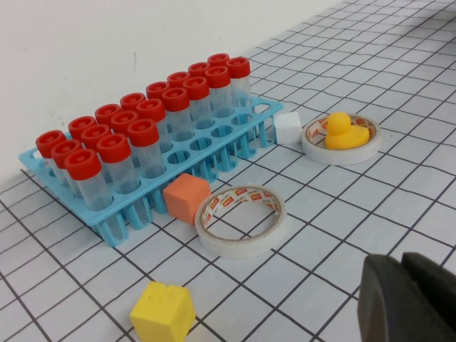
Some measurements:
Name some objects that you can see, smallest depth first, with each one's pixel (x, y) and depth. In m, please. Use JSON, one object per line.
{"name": "yellow cube", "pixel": [162, 313], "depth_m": 0.323}
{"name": "white tape roll", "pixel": [250, 247], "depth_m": 0.397}
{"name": "red capped tube", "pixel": [143, 134], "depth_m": 0.416}
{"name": "orange cube", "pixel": [183, 197], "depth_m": 0.440}
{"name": "red capped tube", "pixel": [77, 126], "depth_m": 0.446}
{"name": "red capped tube", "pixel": [103, 115], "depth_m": 0.452}
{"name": "red capped tube", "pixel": [176, 101], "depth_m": 0.466}
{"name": "red capped tube", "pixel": [130, 102], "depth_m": 0.473}
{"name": "red capped tube", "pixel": [197, 87], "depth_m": 0.480}
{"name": "blue test tube rack", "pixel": [216, 147], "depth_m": 0.481}
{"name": "red capped tube", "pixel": [155, 90], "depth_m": 0.494}
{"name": "red capped tube", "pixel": [218, 78], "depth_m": 0.497}
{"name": "red capped tube", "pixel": [176, 80], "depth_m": 0.500}
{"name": "yellow rubber duck", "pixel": [341, 135], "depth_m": 0.505}
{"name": "red capped tube", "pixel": [239, 69], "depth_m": 0.513}
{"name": "red capped tube", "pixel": [197, 69], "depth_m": 0.518}
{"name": "red capped tube", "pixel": [218, 59], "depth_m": 0.538}
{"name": "white cube", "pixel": [288, 127], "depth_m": 0.541}
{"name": "white tape roll", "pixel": [313, 135], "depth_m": 0.547}

